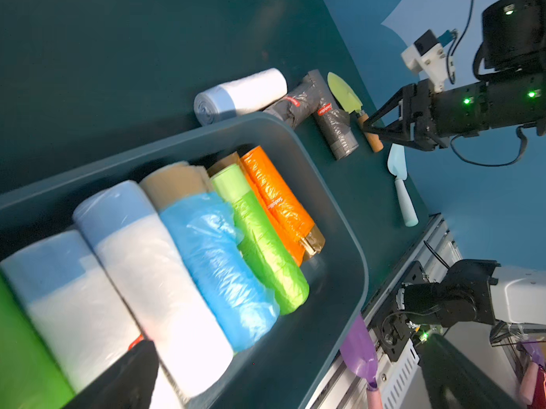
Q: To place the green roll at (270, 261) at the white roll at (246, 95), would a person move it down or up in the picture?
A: Up.
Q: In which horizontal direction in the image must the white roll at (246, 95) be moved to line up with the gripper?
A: Right.
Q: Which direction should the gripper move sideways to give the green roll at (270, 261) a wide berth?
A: Right.
